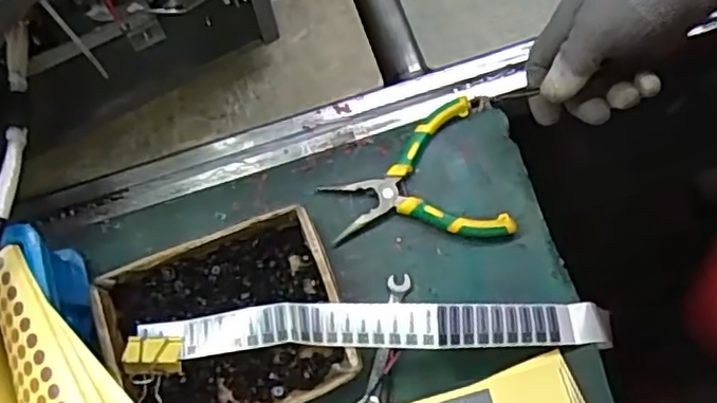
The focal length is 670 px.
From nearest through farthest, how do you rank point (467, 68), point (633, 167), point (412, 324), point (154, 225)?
point (412, 324) < point (154, 225) < point (467, 68) < point (633, 167)

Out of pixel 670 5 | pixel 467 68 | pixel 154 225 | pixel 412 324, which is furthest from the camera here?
pixel 467 68

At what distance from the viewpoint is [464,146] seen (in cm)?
55.4

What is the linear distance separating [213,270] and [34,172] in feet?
0.630

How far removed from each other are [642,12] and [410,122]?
9.18 inches

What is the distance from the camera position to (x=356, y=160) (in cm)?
55.9

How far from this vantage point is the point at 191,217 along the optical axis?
555 mm

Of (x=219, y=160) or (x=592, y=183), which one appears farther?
(x=592, y=183)

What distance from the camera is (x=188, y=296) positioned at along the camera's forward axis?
52.3 centimetres

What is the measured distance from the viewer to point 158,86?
0.601 m

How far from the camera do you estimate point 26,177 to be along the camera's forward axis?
575 mm

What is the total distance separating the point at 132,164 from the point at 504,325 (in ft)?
1.144

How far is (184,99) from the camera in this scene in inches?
23.69

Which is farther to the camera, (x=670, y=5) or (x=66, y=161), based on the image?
(x=66, y=161)

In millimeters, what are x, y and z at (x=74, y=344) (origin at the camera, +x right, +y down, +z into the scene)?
(-189, 95, 441)

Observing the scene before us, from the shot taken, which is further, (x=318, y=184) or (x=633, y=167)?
(x=633, y=167)

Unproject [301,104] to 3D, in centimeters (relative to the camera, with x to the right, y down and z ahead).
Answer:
(-5.1, -8.8, 60.2)

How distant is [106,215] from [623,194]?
890 millimetres

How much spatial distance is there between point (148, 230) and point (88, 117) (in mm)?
123

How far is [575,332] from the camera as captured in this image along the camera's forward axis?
507 millimetres

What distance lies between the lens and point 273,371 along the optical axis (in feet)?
1.665

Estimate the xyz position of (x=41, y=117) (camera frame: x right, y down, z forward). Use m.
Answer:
(-0.273, -0.072, 0.570)

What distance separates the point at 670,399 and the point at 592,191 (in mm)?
376
